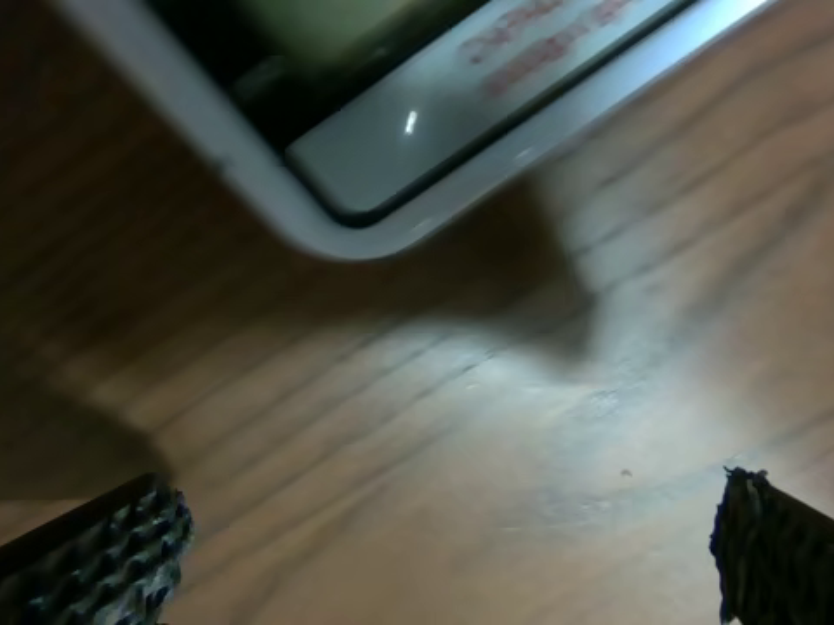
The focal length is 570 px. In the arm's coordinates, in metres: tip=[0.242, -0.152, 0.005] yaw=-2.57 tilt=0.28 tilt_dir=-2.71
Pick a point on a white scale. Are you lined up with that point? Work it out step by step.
White scale: pixel (365, 110)
Spot straight below the gripper: (425, 442)
Gap right in the picture: about -0.010 m
Gap up in the picture: about 0.065 m
Picture right, in the arm's axes = (cos(yaw), sin(yaw)) = (cos(-2.57), sin(-2.57)) = (-0.841, -0.541)
Picture up, in the arm's axes = (-sin(yaw), cos(yaw)) = (0.541, -0.841)
Move = gap right * picture right + gap up * picture up = -0.010 * (-0.841, -0.541) + 0.065 * (0.541, -0.841) = (0.044, -0.049) m
Goal = tip + move = (0.242, -0.152) + (0.044, -0.049) = (0.286, -0.201) m
Length of the move = sqrt(0.044^2 + (-0.049)^2) = 0.066 m
Lined up (within 0.02 m)? 0.066 >= 0.02, so no
